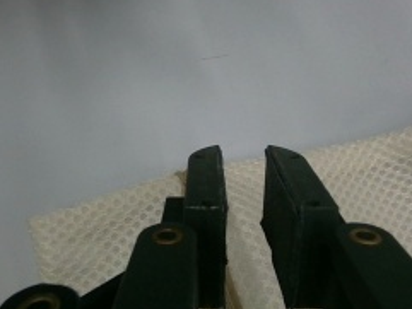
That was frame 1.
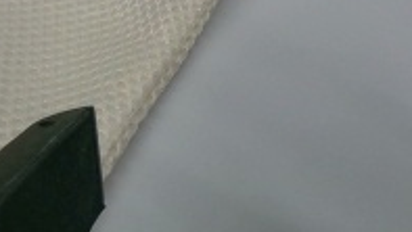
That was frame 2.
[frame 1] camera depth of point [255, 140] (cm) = 17
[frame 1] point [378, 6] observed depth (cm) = 21
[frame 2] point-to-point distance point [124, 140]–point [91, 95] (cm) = 2
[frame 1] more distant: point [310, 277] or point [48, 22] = point [48, 22]
